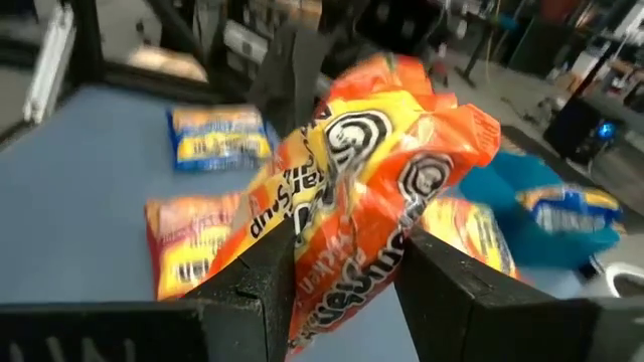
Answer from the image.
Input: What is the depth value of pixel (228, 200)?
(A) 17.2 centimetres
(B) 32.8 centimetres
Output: B
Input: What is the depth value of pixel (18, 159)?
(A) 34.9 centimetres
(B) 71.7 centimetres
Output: A
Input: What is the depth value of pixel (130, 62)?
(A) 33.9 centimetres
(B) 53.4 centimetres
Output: B
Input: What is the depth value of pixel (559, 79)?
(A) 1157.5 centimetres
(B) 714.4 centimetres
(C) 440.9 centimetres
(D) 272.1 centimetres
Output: C
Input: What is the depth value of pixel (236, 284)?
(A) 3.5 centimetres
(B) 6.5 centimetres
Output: B
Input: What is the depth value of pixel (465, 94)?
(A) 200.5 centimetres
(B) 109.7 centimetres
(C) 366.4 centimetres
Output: C
